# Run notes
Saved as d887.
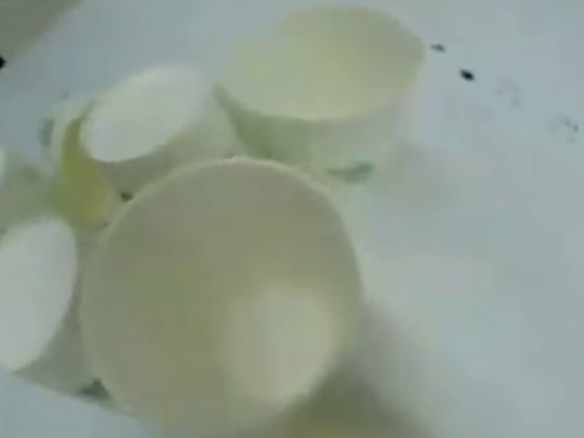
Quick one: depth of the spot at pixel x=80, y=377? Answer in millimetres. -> Its depth is about 105 millimetres.
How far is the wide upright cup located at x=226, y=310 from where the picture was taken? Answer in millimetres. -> Close to 87 millimetres.
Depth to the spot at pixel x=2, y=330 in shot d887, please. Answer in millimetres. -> Somewhere near 90 millimetres.
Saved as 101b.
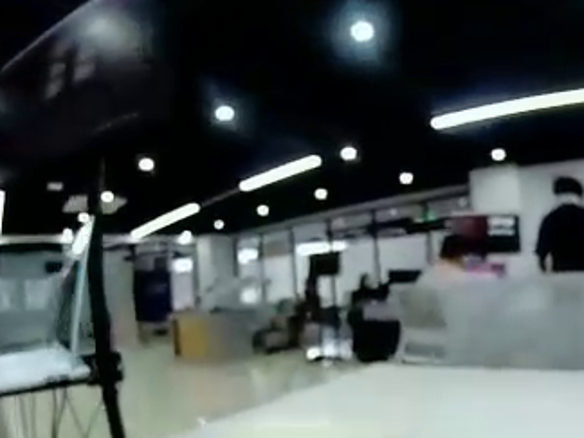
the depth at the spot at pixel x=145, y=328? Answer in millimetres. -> Approximately 5591 millimetres.
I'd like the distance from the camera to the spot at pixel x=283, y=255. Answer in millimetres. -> The camera is 5717 millimetres from the spot at pixel x=283, y=255.
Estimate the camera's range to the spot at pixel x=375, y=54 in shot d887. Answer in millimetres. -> Maybe 128 millimetres.
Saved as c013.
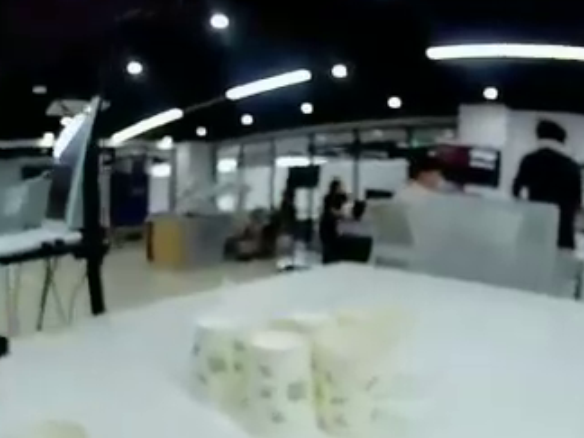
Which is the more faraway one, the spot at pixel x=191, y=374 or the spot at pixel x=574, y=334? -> The spot at pixel x=574, y=334 is further.
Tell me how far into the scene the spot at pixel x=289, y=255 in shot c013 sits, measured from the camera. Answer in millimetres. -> Somewhere near 5760 millimetres.
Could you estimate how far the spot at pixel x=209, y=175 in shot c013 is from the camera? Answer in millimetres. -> It's about 5708 millimetres away.
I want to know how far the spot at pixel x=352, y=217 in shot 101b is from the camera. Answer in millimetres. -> The spot at pixel x=352, y=217 in shot 101b sits about 5723 millimetres away.
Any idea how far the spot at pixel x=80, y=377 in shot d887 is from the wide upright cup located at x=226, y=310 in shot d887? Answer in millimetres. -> Close to 64 millimetres.
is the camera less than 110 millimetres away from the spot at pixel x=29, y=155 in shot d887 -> No
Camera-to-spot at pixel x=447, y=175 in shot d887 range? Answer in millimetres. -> Close to 190 millimetres.
